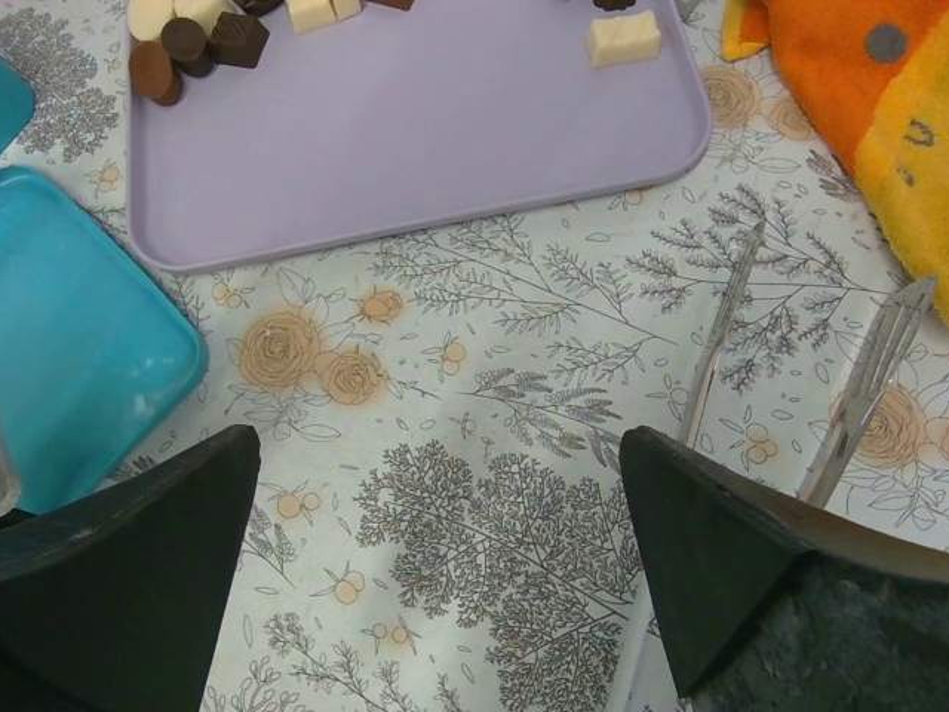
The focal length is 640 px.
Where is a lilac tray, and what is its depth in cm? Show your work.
Pixel: (429, 117)
Edge pixels: (131, 162), (690, 53)
Apparent span = sqrt((690 - 131)**2 + (162 - 53)**2) = 570 px
True span ~ 31.2 cm
Depth = focal length * true span / apparent span = 640 * 31.2 / 570 = 35.0 cm
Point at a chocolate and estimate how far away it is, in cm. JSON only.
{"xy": [237, 43], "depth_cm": 35.7}
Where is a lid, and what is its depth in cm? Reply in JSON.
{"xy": [22, 300], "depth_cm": 34.3}
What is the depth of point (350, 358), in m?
0.316
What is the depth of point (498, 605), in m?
0.277
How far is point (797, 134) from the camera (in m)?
0.324
